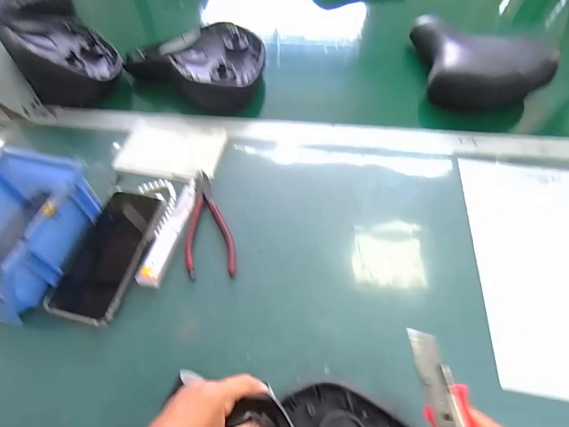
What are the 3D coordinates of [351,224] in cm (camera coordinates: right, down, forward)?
(8.3, 1.3, 42.7)

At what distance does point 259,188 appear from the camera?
1.516 ft

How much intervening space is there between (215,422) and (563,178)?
0.543 metres

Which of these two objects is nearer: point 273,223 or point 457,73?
point 273,223

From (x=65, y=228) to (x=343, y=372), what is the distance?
0.341 meters

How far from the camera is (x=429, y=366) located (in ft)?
0.842

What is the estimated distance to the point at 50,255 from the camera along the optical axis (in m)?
0.353

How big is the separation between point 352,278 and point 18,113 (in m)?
0.576

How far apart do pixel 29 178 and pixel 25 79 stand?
0.643 feet

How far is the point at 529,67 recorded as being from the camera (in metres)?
0.530

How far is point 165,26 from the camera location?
0.990m

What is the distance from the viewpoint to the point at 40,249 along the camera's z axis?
0.339 m

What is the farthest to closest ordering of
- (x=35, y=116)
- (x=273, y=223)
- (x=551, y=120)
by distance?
(x=551, y=120), (x=35, y=116), (x=273, y=223)

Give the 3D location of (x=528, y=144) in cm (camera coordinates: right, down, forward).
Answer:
(35.8, -10.1, 52.2)

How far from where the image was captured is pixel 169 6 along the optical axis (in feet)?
3.191

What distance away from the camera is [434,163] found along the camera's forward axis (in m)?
0.497

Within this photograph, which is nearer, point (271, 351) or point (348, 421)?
point (348, 421)

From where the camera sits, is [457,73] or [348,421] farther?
[457,73]

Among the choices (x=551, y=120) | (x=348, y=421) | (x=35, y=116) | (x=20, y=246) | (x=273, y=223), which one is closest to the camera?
(x=348, y=421)

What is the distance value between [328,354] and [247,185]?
0.778 ft

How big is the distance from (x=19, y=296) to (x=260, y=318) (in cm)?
24.7

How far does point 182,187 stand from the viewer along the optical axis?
454 mm

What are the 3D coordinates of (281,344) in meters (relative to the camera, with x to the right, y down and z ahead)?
(-0.004, 0.135, 0.348)
